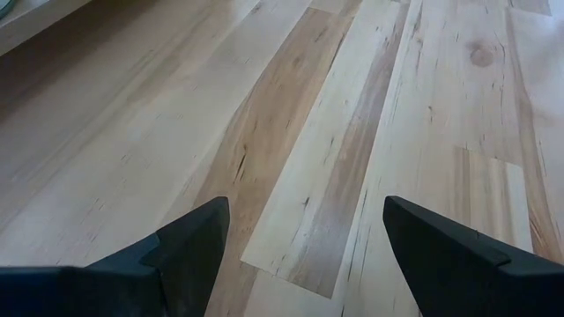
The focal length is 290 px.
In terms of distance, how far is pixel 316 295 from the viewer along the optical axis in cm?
12.4

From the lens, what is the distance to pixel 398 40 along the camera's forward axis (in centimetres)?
23.5

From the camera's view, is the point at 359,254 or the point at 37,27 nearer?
the point at 359,254

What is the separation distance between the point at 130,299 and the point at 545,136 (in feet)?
0.787

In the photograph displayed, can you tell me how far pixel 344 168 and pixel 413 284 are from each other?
8.1 cm

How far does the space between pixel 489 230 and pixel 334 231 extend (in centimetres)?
8.0

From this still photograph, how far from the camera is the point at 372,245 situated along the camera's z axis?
13.7cm

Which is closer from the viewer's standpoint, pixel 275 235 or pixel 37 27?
pixel 275 235

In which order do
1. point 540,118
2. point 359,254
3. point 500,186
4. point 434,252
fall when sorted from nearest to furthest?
point 434,252 < point 359,254 < point 500,186 < point 540,118

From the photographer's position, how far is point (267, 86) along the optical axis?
196mm

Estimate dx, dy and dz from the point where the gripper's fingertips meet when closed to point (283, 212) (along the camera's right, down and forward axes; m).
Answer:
(-0.010, 0.007, 0.035)

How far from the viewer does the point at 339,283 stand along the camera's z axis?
0.127 metres

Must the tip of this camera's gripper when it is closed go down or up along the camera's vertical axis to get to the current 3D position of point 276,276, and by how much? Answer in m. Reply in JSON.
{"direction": "down", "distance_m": 0.032}

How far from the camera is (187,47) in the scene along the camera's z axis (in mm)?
218

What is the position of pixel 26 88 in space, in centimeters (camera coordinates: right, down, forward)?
(-16.8, -4.8, 18.5)

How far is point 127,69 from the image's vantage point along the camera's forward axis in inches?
7.87

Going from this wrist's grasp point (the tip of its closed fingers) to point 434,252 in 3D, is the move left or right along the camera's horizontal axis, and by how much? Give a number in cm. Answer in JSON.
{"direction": "right", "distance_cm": 3.1}

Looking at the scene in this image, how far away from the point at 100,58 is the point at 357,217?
20.8 centimetres

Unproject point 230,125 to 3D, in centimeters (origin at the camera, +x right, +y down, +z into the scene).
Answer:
(-3.3, -2.2, 17.5)

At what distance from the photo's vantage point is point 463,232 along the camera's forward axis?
0.075m

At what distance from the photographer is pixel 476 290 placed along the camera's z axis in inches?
2.49

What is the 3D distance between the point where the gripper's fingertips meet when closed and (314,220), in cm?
3.5

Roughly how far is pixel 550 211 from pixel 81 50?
318 millimetres

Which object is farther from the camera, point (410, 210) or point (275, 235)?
point (275, 235)

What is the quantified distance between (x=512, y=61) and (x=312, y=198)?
0.689 ft

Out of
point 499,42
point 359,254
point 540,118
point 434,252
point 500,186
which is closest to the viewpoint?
point 434,252

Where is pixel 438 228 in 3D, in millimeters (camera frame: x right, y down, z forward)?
(42, 18, 77)
